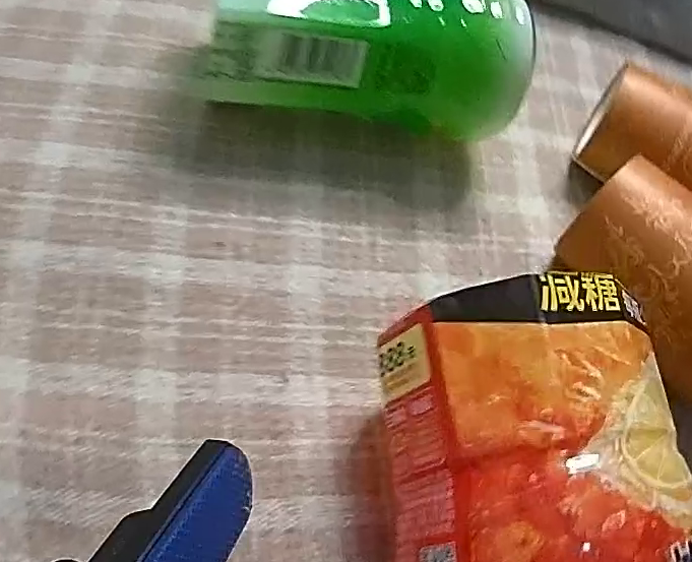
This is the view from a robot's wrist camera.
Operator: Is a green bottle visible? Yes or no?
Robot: Yes
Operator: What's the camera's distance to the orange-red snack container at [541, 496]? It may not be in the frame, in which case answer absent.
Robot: 12.2 cm
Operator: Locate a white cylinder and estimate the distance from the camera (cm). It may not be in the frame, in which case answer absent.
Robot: absent
